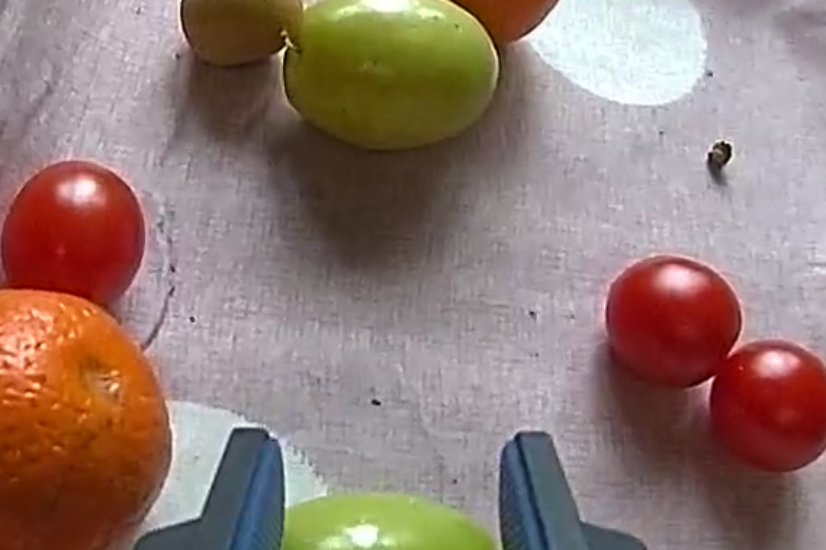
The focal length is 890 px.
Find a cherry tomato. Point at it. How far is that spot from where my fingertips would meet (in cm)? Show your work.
Where the fingertips would meet: pixel (400, 467), depth ≈ 13.1 cm
Cherry tomato: pixel (677, 317), depth ≈ 17.5 cm
Forward = object depth − fingertip depth = 17.5 − 13.1 = 4.4 cm
Right of the fingertips ≈ 5.6 cm
Down from the fingertips ≈ -1.8 cm
Distance = √(forward² + right² + down²) = √(4.4² + 5.6² + (-1.8)²) = 7.3 cm
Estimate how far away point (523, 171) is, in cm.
20.8
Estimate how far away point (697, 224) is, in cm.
21.8
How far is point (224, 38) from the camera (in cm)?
18.2
